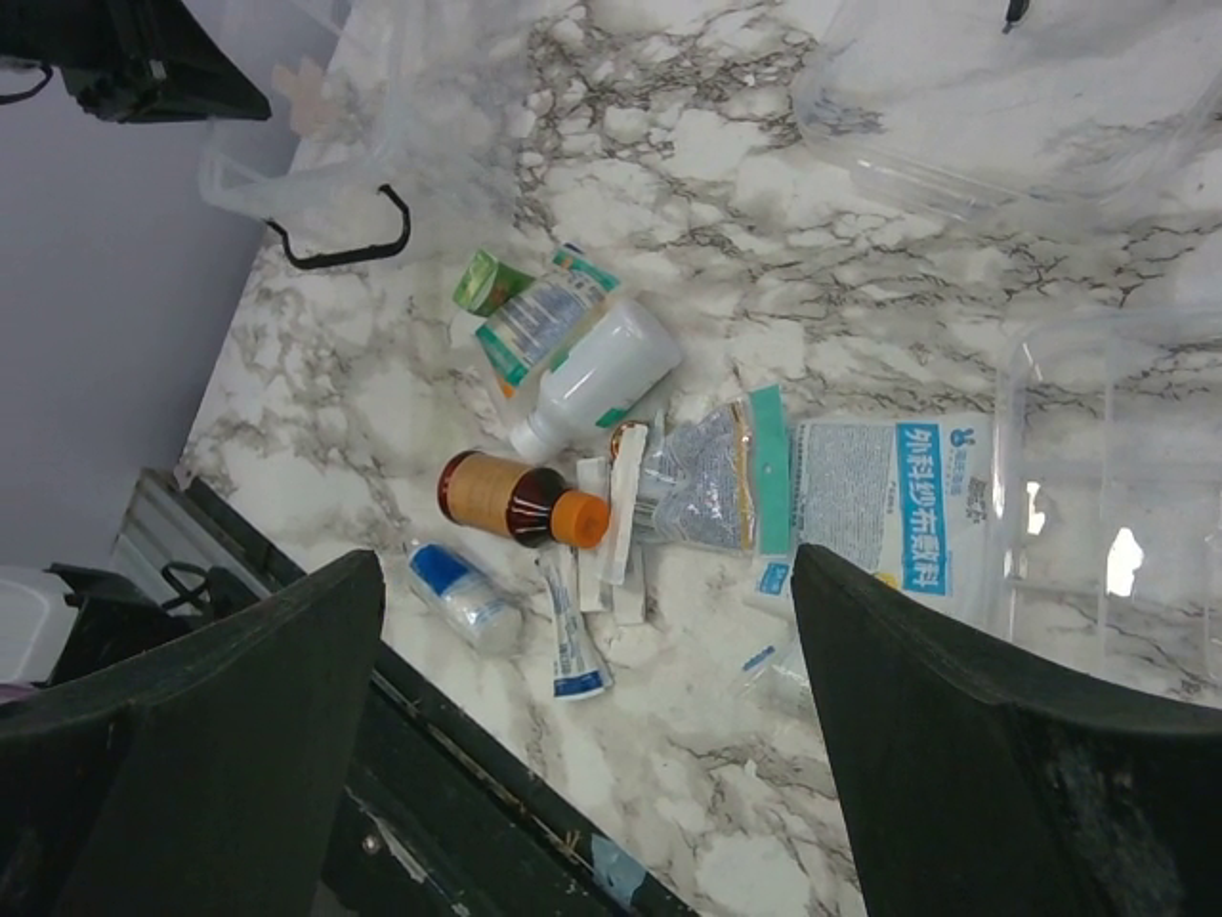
(1) How wide should I open the fingers to get around the orange cap at 583,514? Tell me briefly.
Solution: roughly 28mm
(2) Is the breadth of the brown bottle at 506,497 smaller than 90mm? Yes or no?
Solution: Yes
(3) Hey, how wide's the white bottle at 621,358? Tell me briefly.
Solution: Just about 43mm.
